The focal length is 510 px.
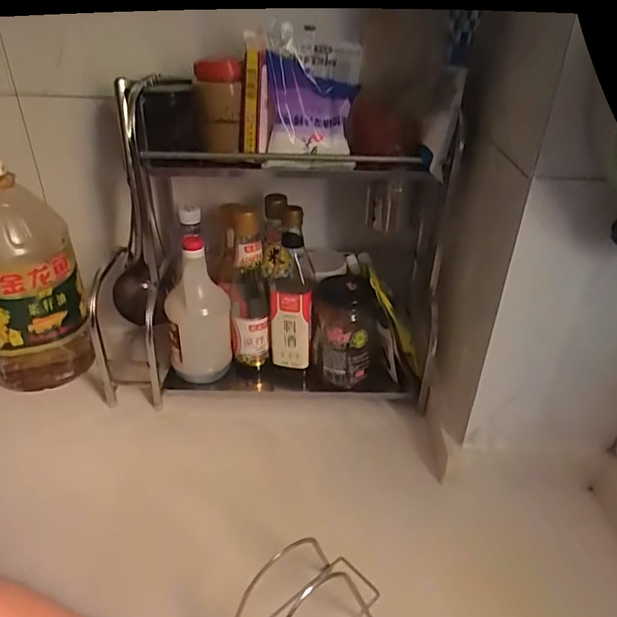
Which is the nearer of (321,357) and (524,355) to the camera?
(524,355)

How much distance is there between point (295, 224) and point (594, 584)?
56.4cm

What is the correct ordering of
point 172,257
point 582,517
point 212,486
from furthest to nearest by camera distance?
point 172,257, point 212,486, point 582,517

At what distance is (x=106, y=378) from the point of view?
730mm

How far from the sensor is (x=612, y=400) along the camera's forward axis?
589 millimetres

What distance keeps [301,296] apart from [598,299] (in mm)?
352

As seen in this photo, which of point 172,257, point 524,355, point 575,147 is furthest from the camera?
point 172,257

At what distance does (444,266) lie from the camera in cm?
67.5

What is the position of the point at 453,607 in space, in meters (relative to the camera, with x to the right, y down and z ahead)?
(0.175, 0.361, 0.613)

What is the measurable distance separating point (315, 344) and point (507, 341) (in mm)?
281

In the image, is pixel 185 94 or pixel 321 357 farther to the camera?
pixel 321 357

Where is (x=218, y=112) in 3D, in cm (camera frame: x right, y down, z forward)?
(-10.2, -22.3, 57.8)

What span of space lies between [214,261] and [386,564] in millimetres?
494

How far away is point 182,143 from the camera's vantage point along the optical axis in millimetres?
613

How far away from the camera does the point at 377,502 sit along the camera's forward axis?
644mm

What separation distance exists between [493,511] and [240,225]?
48.4 centimetres

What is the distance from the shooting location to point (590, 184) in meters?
0.445

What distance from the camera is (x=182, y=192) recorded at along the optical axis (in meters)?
0.684

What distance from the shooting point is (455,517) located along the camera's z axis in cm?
63.3

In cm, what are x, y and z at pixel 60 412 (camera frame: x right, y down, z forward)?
(-37.8, 15.8, 77.4)

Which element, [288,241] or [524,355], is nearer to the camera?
[524,355]

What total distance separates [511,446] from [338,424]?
0.747 ft

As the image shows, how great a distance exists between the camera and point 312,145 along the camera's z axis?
60.2 centimetres
